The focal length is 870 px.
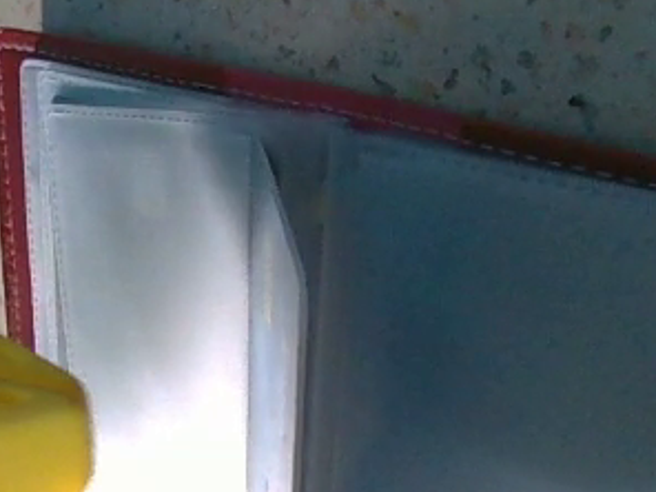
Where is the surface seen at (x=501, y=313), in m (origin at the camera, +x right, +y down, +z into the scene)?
(0.023, 0.009, 0.117)

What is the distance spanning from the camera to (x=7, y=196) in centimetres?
18.5

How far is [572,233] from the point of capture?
0.359ft

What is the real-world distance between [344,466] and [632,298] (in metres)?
0.056

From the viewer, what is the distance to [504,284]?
116mm

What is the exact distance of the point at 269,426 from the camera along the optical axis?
146 mm

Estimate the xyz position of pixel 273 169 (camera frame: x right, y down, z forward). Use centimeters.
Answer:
(-0.8, -1.1, 13.4)

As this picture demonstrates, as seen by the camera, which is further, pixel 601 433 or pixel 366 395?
pixel 366 395

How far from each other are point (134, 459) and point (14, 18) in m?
0.091

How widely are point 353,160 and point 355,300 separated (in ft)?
0.068

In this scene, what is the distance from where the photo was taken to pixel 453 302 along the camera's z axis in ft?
0.398

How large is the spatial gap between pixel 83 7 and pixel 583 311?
0.103 metres

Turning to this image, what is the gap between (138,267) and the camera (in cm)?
16.0

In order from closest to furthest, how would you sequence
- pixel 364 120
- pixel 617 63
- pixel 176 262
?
pixel 617 63 → pixel 364 120 → pixel 176 262

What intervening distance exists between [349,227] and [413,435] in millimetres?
33

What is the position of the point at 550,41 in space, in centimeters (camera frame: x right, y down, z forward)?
(2.6, -2.4, 10.8)

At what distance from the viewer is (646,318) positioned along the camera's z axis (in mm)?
106

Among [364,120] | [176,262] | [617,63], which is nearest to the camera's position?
[617,63]

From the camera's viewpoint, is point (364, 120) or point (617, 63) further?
point (364, 120)

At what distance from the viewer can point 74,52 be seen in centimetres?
16.2

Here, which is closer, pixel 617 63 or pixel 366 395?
pixel 617 63

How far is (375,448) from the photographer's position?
5.28 inches

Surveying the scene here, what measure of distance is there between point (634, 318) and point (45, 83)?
0.116m
